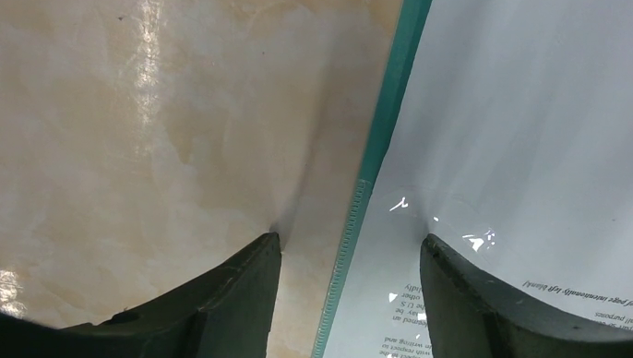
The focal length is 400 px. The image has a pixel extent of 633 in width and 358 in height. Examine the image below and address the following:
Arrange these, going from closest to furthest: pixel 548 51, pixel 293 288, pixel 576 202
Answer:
pixel 548 51, pixel 576 202, pixel 293 288

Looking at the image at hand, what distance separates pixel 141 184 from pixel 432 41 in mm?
108

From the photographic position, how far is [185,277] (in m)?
0.161

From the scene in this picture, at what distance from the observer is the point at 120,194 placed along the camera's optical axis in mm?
146

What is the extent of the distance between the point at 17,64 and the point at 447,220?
0.485 ft

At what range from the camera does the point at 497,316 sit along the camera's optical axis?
0.236 feet

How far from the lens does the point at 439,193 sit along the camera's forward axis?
0.138 m

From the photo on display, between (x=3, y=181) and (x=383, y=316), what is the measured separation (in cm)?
15.0

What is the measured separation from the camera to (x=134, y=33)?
12.1 centimetres

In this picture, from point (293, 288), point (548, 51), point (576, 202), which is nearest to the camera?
point (548, 51)

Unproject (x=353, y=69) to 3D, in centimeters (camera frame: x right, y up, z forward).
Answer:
(1.2, 3.3, 12.2)

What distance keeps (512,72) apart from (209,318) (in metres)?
0.108

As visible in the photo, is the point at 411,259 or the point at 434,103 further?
the point at 411,259

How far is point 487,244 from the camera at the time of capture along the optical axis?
14.6 centimetres

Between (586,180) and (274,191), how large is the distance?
0.358 feet

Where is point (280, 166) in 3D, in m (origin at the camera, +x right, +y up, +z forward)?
(-0.012, 0.004, 0.137)

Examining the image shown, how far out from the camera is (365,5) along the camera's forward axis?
11.4cm

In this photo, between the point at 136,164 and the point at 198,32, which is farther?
the point at 136,164

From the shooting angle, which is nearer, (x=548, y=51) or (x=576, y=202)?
(x=548, y=51)

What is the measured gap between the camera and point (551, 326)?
6.4 cm

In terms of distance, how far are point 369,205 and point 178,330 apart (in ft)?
0.290

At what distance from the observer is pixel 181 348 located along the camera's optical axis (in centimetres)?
6.6

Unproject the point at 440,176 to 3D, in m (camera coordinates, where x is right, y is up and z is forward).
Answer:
(0.043, 0.001, 0.135)
